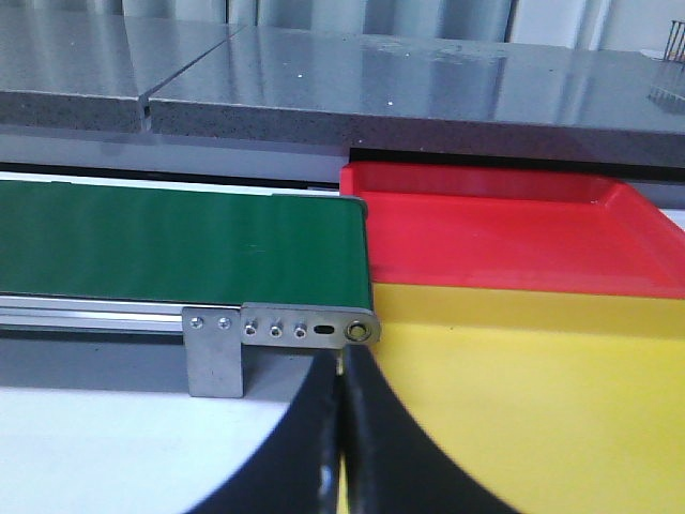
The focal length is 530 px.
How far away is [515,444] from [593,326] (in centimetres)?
14.1

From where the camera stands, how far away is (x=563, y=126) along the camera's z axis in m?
0.566

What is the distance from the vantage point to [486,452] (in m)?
0.304

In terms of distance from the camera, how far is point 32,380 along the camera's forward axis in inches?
13.23

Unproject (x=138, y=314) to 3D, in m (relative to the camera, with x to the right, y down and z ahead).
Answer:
(-0.115, 0.040, 0.303)

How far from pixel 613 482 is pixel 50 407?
0.326 metres

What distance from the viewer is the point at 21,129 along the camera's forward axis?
59.3 cm

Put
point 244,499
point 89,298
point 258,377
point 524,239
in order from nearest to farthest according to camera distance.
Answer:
point 244,499
point 89,298
point 258,377
point 524,239

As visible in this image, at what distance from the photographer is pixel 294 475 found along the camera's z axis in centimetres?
6.9

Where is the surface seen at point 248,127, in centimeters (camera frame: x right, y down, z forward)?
(-9.8, -12.7, 57.4)

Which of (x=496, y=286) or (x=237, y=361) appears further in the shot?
(x=496, y=286)

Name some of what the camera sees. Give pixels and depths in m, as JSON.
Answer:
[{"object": "yellow tray", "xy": [535, 396], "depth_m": 0.344}, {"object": "metal bracket", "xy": [214, 347], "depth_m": 0.312}, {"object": "red tray", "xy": [504, 230], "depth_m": 0.547}]

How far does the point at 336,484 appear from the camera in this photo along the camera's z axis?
6.9 centimetres

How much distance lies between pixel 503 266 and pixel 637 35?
0.904 meters

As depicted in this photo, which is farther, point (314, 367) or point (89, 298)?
point (89, 298)

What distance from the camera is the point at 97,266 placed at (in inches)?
12.90

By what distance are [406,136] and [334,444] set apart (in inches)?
20.56

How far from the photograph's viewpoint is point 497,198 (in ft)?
2.012
